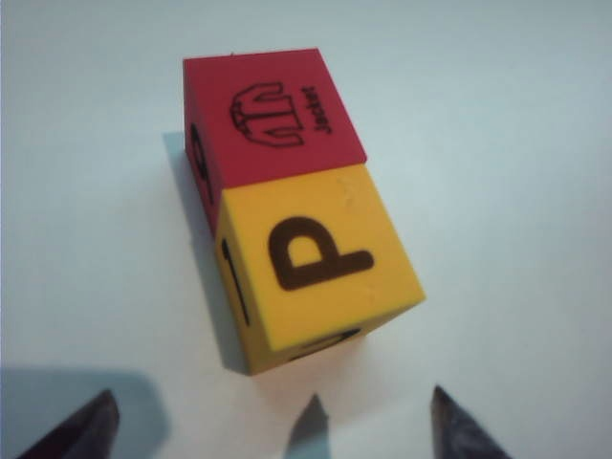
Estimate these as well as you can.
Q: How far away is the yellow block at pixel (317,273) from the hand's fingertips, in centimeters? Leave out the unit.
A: 4.4
